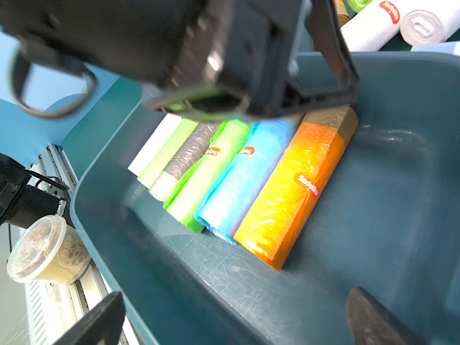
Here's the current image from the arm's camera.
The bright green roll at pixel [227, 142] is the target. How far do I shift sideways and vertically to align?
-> Left: 0.4 centimetres; up: 1.4 centimetres
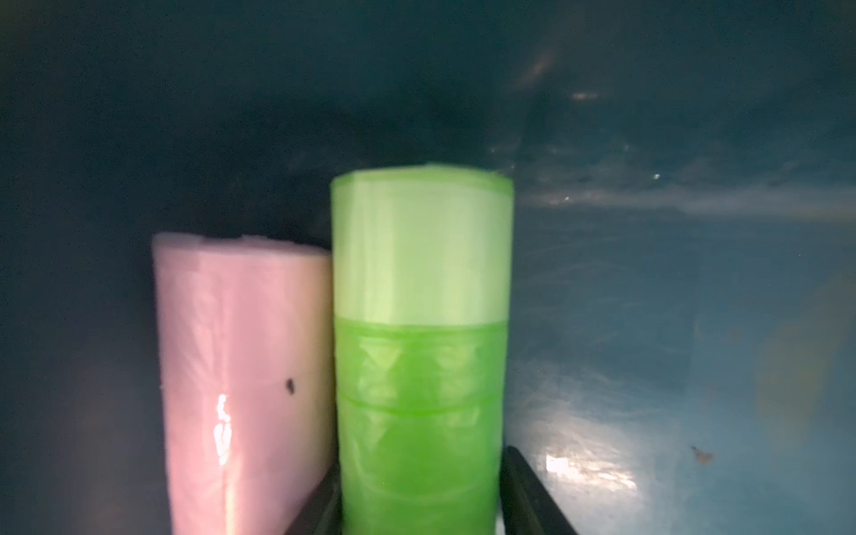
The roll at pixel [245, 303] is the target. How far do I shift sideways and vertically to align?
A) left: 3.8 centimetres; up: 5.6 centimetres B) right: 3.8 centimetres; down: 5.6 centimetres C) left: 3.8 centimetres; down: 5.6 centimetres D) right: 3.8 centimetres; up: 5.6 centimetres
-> A
